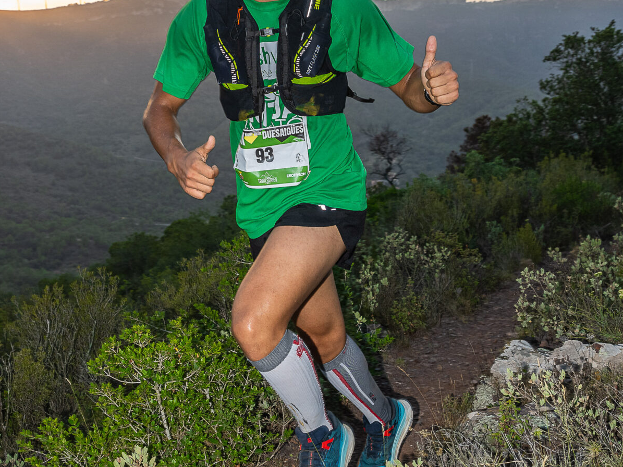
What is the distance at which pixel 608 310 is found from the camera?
3936 millimetres

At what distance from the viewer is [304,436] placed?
242 cm

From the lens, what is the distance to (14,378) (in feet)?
12.1

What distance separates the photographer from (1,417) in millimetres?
3583

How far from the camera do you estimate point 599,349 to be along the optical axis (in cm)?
323

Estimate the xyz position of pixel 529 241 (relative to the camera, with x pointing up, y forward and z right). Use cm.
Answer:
(-5, 593, 191)

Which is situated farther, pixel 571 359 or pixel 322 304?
pixel 571 359

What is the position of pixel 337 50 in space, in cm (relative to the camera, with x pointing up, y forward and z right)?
(63, 220, 8)

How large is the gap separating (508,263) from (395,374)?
2331mm

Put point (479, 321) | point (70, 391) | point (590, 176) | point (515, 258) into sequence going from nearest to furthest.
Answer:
point (70, 391) → point (479, 321) → point (515, 258) → point (590, 176)

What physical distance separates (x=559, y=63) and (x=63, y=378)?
28.1m

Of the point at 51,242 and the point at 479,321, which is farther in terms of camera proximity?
the point at 51,242

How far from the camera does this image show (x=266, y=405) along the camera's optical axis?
9.32ft

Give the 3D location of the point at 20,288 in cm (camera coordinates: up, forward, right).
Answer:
(-471, 5348, -2518)

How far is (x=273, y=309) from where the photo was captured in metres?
2.03

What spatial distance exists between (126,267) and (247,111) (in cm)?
1854

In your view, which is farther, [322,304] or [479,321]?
[479,321]

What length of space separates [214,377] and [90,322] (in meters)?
2.36

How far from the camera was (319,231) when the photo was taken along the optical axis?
2160 millimetres

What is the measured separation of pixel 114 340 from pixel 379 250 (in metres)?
3.29

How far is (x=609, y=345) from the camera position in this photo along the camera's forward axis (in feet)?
10.6

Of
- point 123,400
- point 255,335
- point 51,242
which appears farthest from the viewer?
point 51,242

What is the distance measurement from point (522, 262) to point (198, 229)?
1266 centimetres
